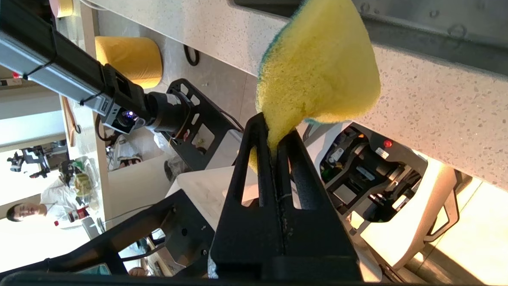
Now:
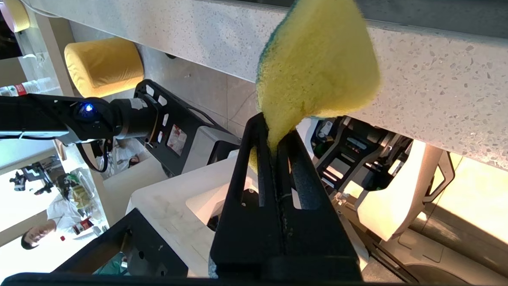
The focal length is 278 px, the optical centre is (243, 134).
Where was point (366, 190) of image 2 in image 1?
[367, 220]
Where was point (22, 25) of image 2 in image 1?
[65, 12]
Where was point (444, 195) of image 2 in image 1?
[444, 238]
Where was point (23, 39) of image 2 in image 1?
[61, 25]
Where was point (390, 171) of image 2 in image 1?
[394, 206]
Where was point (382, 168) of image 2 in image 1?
[385, 201]
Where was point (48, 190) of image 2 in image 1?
[44, 175]
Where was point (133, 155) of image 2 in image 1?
[135, 153]
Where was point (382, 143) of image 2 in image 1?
[390, 177]
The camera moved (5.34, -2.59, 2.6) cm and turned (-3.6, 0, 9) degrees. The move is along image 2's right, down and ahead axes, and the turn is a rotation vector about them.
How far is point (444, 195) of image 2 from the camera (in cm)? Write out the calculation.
Same point in image 1: (444, 238)
Lens distortion: small
With the camera's turn undone = (444, 238) rotated by (3.6, 0, -9) degrees = (453, 187)
Disparity in x = 453 - 444 = 9 px, too small to triangulate
Depth by eye: about 107.7 cm
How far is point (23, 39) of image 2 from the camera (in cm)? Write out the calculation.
Same point in image 1: (61, 25)
Lens distortion: small
With the camera's turn undone = (61, 25) rotated by (3.6, 0, -9) degrees = (40, 35)
Disparity in x = 40 - 23 = 17 px
Pixels from centre = 40 - 243 = -203 px
Depth = (focal length * move right - pixels from centre * move ahead) / disparity = (278 * 5.34 - (-203) * 2.6) / 17 = (1484.52 - (-527.8)) / 17 = 2012.32 / 17 = 118.4 cm
